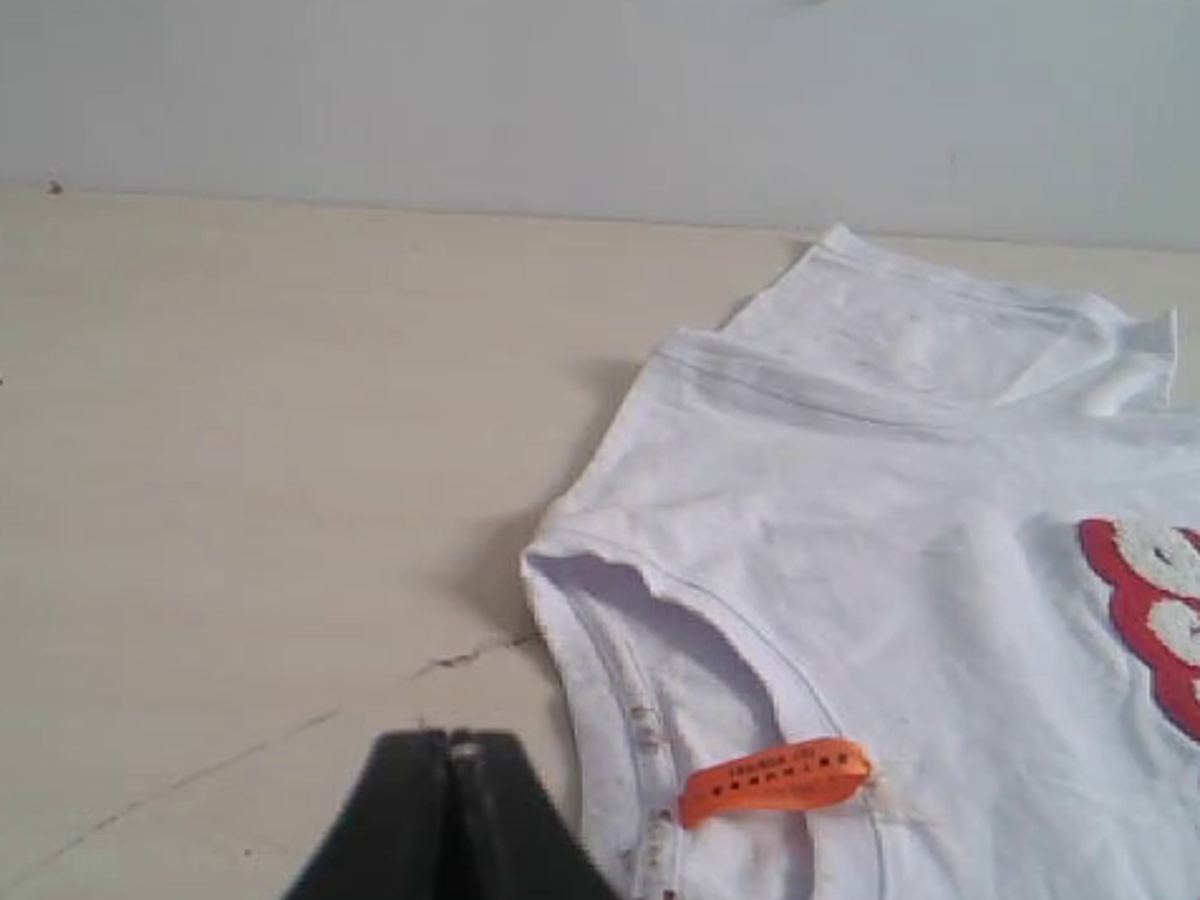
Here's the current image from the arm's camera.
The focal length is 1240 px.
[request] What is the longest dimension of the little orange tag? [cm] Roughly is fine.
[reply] 5 cm
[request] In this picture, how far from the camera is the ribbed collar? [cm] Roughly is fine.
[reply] 38 cm
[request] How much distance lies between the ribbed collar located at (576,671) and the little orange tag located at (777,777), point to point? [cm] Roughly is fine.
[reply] 8 cm
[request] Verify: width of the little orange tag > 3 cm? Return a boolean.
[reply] false
